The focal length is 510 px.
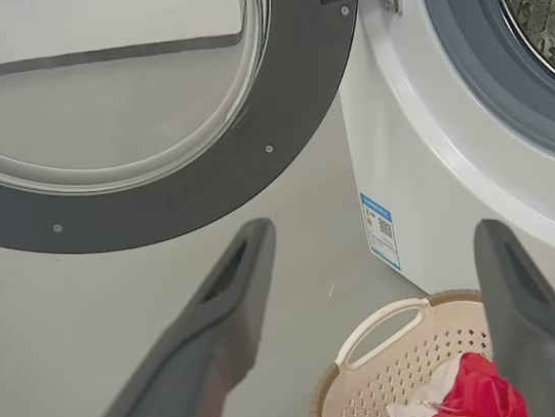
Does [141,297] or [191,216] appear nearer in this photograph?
[191,216]

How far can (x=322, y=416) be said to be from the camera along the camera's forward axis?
46.2cm

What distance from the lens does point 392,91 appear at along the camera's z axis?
53.5 centimetres

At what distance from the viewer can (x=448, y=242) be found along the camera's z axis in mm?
573

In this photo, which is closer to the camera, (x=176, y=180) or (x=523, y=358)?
(x=523, y=358)

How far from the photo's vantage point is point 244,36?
461mm

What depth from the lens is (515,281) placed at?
8.4 centimetres

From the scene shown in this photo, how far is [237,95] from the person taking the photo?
0.486 metres

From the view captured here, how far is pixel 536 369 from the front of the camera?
0.239 feet

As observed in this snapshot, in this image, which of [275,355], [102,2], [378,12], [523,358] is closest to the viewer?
[523,358]

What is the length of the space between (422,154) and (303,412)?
13.84 inches

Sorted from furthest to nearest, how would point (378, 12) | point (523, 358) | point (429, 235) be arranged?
point (429, 235)
point (378, 12)
point (523, 358)

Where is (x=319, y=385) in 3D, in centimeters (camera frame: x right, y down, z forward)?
(3.9, 16.5, 47.1)

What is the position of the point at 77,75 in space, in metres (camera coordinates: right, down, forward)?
(-0.167, -0.113, 0.448)

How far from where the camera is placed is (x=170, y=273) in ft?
3.090

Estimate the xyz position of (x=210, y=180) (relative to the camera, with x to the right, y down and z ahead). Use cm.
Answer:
(-6.7, -2.9, 53.0)

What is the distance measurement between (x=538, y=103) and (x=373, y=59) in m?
0.191

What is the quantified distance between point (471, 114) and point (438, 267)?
224 millimetres

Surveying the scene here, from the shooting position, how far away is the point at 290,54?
483 millimetres

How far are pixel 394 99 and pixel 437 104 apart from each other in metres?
0.051

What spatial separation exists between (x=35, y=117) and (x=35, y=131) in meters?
0.013

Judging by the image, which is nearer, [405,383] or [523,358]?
[523,358]

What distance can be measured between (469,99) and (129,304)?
668 mm
